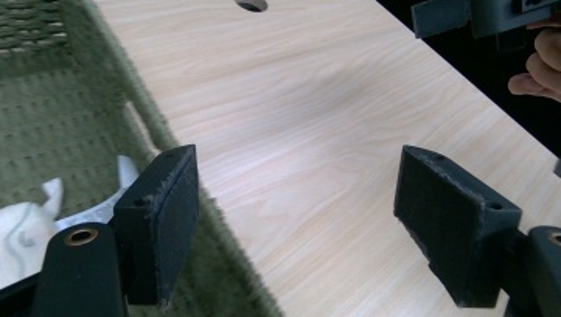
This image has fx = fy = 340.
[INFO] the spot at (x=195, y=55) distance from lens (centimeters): 37.2
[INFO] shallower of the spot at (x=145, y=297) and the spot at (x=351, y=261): spot at (x=145, y=297)
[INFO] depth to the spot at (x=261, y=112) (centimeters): 35.4
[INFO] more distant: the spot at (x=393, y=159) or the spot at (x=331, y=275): spot at (x=393, y=159)
